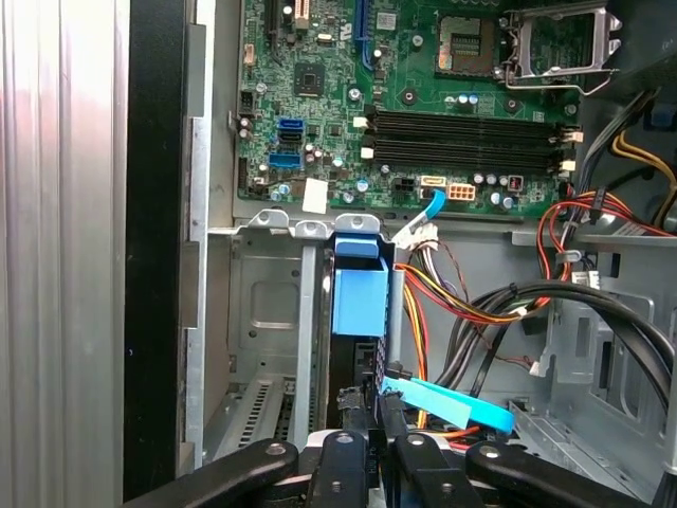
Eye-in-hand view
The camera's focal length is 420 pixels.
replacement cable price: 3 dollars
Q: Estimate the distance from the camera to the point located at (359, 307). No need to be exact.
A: 17 centimetres
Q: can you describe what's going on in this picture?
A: it's a view down into an open desktop computer case, with a green circuit board at the top and bundles of black, red, yellow and orange wires on the right. there's a blue plastic piece near the middle, and the black fingers of a gripper reach in from the bottom. a ridged silvery surface runs down the left side.
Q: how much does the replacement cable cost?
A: 3 dollars
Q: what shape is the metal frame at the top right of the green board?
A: it's roughly rectangular with an open middle.
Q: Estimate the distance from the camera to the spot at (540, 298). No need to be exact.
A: 28 centimetres
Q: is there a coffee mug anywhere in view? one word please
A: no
